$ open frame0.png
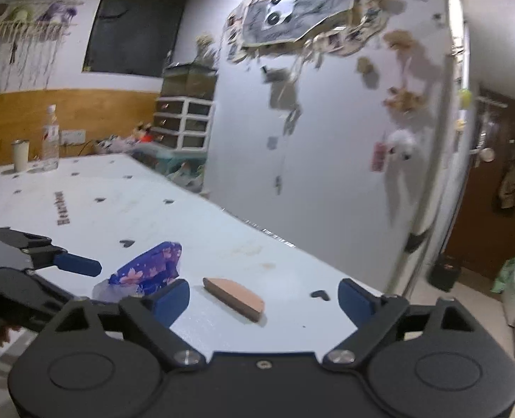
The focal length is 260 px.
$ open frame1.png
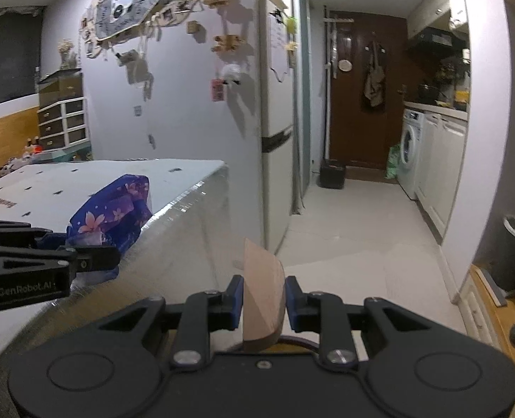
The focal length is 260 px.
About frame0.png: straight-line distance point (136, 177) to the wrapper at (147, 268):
0.606 metres
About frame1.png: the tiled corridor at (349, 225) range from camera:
1.826 metres
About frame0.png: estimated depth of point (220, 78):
1.357 metres
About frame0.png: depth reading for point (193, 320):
0.266 metres
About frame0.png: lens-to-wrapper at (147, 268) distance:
0.250 metres
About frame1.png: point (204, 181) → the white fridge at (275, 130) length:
0.799 metres
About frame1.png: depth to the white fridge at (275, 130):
1.211 metres
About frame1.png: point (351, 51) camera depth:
2.485 metres
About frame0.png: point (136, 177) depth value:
0.767 metres
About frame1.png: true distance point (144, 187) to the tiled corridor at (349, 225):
1.784 metres
